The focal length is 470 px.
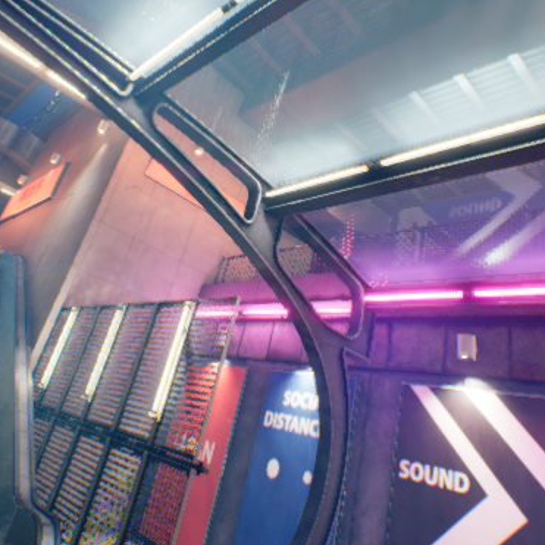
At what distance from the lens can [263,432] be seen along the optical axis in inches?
458

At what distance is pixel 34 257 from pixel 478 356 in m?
14.2

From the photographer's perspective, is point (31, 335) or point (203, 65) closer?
point (203, 65)

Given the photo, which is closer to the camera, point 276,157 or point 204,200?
point 204,200

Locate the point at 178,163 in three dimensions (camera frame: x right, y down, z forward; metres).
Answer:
(-1.40, -1.64, 6.80)

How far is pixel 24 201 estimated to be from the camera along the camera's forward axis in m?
20.8

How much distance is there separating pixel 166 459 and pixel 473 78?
1487 cm

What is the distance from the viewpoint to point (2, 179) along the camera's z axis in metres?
26.3

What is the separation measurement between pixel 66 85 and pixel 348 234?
48.6ft

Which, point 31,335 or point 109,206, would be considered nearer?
point 31,335

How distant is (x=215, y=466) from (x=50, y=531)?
16.0ft

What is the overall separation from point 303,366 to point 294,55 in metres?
11.1

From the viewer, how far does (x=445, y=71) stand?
43.9 feet

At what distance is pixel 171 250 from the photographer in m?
15.5

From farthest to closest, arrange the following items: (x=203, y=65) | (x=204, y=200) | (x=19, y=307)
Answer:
(x=19, y=307)
(x=204, y=200)
(x=203, y=65)

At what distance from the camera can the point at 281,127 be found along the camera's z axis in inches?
703

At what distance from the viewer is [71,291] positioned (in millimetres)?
13228

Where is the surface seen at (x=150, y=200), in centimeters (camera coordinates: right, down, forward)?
(-396, -241, 1505)

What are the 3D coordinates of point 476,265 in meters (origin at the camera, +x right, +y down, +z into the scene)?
(4.08, -0.21, 9.49)

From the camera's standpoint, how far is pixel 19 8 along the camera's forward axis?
530 centimetres

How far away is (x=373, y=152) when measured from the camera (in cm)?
1969

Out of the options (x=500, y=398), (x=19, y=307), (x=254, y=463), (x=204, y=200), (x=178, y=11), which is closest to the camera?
(x=204, y=200)

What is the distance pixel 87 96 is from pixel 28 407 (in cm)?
752
